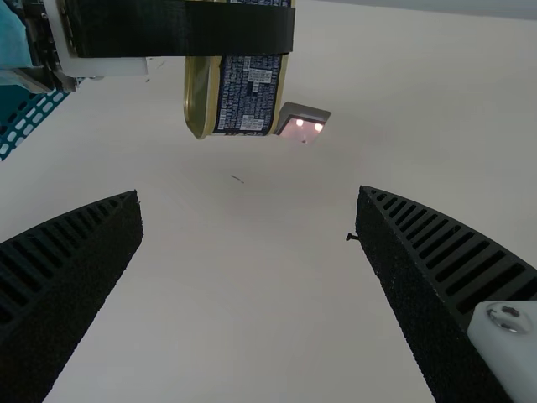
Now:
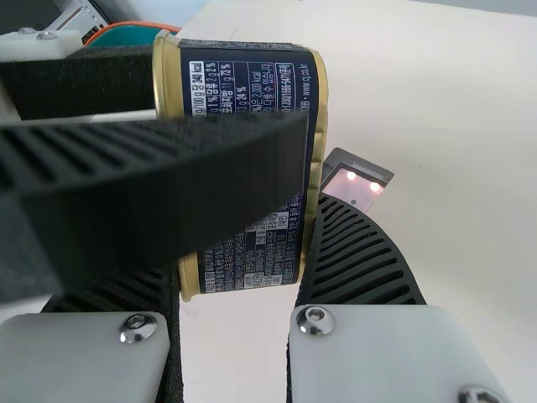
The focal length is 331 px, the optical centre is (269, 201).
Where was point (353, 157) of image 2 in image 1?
[300, 107]
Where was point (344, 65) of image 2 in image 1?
hidden
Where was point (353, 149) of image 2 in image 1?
[298, 104]
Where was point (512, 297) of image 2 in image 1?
[414, 176]
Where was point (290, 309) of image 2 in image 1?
hidden
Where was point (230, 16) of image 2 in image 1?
hidden
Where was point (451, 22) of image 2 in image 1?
[355, 16]
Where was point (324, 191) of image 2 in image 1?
[281, 134]
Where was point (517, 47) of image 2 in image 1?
[398, 31]
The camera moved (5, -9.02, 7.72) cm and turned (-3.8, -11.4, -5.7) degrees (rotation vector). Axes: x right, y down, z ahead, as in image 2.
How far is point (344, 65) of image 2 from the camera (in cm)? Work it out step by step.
Match in image 1: hidden, so can't triangulate
Depth ~ 35.9 cm
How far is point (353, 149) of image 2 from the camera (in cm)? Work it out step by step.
Match in image 1: (298, 104)
Lens distortion: small
With the camera's turn undone = (298, 104) rotated by (3.8, 11.4, 5.7) degrees = (379, 82)
Shift in y = 82 - 149 = -67 px
Pixels from centre = 82 - 201 = -119 px
Depth = (focal length * move down - pixels from centre * move ahead) / shift = (331 * (-9.02) - (-119) * 7.72) / (-67) = (-2985.62 - (-918.68)) / (-67) = -2066.94 / (-67) = 30.8 cm
